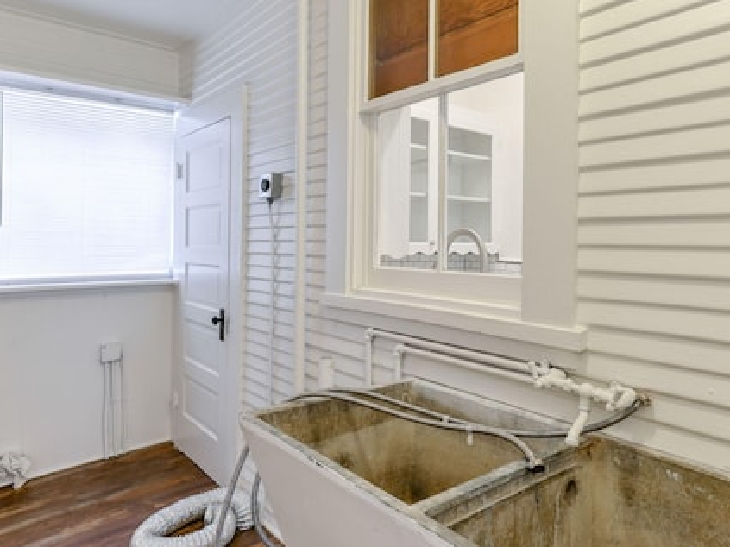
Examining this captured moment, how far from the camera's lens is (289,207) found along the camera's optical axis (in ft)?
7.31

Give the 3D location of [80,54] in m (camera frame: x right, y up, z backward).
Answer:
(-1.70, 1.32, -2.89)

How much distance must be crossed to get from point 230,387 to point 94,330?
108 cm

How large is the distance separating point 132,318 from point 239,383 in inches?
43.1

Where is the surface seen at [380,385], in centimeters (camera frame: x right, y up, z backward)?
(6, -36, -163)

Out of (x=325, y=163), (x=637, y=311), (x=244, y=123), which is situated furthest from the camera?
(x=244, y=123)

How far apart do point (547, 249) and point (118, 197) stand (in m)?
2.81

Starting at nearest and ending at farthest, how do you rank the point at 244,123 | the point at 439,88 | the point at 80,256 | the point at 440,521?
1. the point at 440,521
2. the point at 439,88
3. the point at 244,123
4. the point at 80,256

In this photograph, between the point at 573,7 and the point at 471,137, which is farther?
the point at 471,137

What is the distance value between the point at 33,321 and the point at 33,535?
112 centimetres

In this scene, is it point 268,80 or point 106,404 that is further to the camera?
point 106,404

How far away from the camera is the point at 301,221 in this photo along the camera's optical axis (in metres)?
2.12

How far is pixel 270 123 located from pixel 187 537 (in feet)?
6.21

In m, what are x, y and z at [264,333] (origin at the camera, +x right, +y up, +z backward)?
(-0.48, -0.29, -2.43)

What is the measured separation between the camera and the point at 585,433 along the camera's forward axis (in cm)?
113

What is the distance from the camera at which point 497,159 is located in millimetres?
2144

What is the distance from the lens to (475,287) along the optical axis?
1.49 m

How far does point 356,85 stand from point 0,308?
2381 millimetres

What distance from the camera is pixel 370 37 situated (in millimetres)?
1824

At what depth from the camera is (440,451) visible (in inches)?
53.2

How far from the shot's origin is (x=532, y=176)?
1216mm

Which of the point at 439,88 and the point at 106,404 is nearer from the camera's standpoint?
the point at 439,88

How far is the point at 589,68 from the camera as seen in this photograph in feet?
3.63
